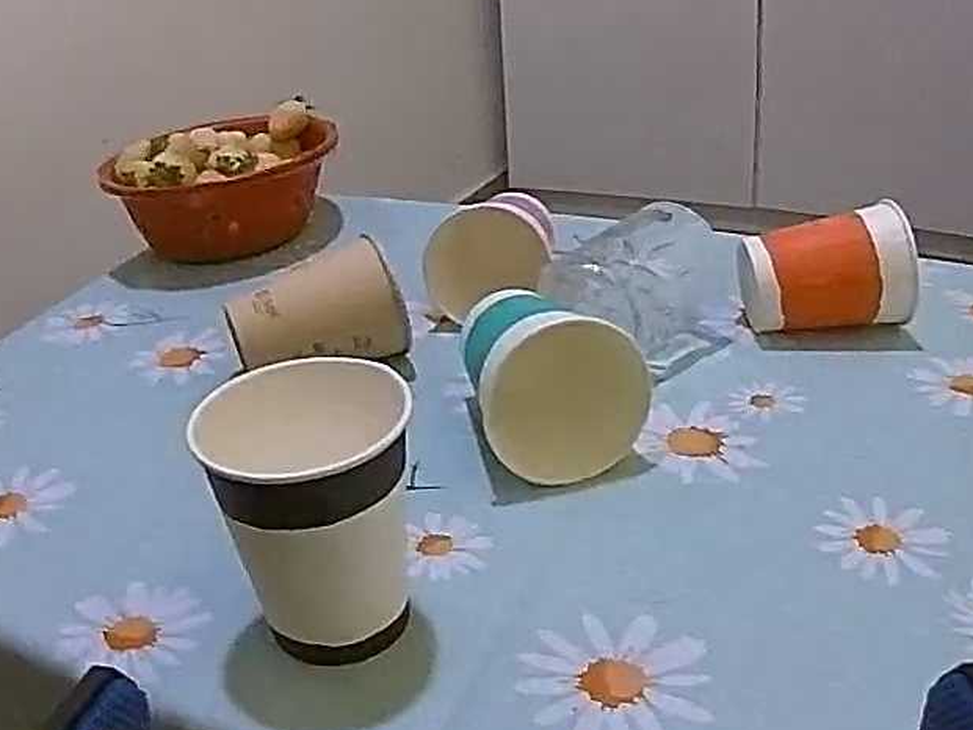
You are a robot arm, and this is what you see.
Q1. Suppose the black-banded white cup at <292, 480> and the orange cup at <840, 268> traded spots. Would the black-banded white cup at <292, 480> then be nearer the camera than the orange cup at <840, 268>?
Options: no | yes
A1. no

Q2. If the black-banded white cup at <292, 480> tows the orange cup at <840, 268> behind it, which way is the pair heading in the image, right or left?
Options: right | left
A2. left

Q3. Treating the image as a 2D array with row 0 at the bottom, is the orange cup at <840, 268> in a higher-numbered row than the black-banded white cup at <292, 480>?
Options: no | yes
A3. yes

Q4. Which side of the frame, left or right, is free of the orange cup at <840, 268>?
Options: right | left
A4. left

